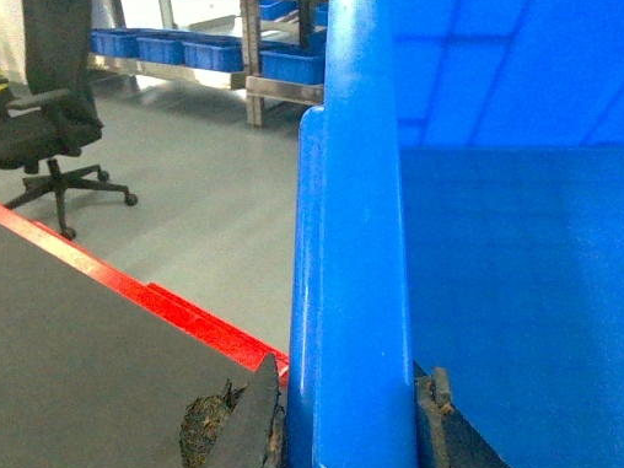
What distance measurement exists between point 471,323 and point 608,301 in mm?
72

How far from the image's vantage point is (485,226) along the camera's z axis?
27.4cm

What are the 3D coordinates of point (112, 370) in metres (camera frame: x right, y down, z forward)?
(-0.202, 0.139, 0.489)

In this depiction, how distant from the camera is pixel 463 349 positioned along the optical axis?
24.3 centimetres

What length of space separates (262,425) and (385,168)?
2.11 inches

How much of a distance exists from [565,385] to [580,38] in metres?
0.159

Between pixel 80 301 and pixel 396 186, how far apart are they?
22.91 inches

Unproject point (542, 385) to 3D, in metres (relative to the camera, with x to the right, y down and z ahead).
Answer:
(0.109, 0.072, 0.234)

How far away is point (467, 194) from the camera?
28.3 centimetres

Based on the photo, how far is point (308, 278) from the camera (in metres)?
0.088

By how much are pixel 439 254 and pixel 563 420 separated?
97 mm

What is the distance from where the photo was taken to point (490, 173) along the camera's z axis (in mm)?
289

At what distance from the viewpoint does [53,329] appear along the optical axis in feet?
1.787

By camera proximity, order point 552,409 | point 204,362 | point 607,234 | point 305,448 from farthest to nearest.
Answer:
point 204,362
point 607,234
point 552,409
point 305,448

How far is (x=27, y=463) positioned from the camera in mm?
397

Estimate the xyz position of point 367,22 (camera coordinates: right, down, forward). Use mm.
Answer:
(14, -54, 129)

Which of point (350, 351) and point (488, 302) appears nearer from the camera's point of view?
point (350, 351)

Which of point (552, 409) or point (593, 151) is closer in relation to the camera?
point (552, 409)

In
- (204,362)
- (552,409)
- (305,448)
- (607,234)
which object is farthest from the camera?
(204,362)

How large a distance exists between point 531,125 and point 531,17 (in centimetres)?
7.6

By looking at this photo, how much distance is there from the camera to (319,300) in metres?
0.085

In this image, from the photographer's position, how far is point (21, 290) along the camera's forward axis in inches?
24.03
